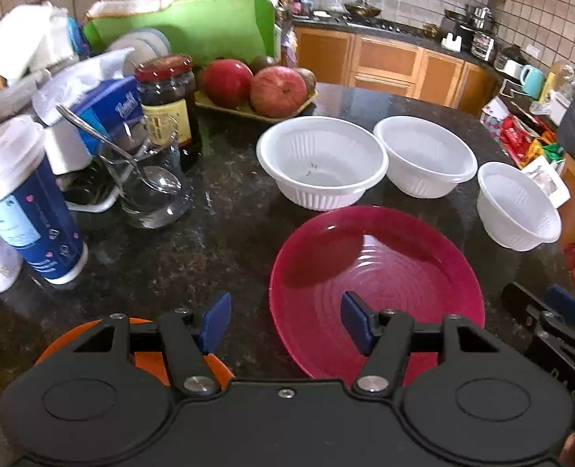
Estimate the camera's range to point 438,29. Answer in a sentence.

The distance between the lens and point 438,29 is 81.9 inches.

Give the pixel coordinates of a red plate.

383,271

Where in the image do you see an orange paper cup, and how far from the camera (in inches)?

I'd need a view that shows the orange paper cup, and this one doesn't.

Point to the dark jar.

167,97

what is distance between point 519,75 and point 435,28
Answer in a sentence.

The straight-line distance between point 519,75 and point 435,28 is 44.1 inches.

